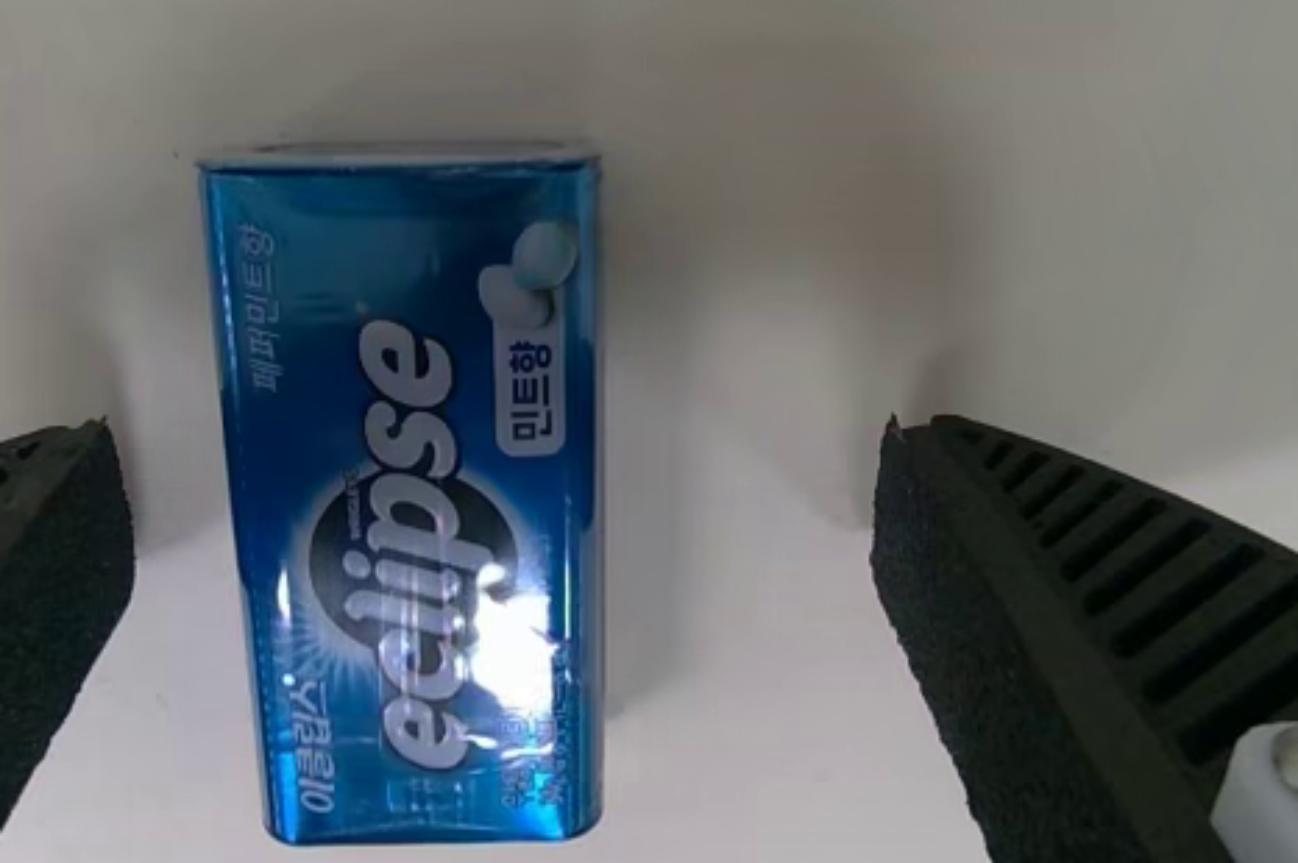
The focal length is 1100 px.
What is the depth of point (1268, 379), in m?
0.13
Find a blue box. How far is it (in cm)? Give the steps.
Location: (402, 290)
Endpoints: (233, 496), (601, 492)
Size in pixels = sqrt((601 - 233)**2 + (496 - 492)**2) = 368 px
Actual size ~ 3.6 cm
Depth = focal length * actual size / size in pixels = 1100 * 3.6 / 368 = 10.8 cm
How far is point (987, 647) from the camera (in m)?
0.09
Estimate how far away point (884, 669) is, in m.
0.14
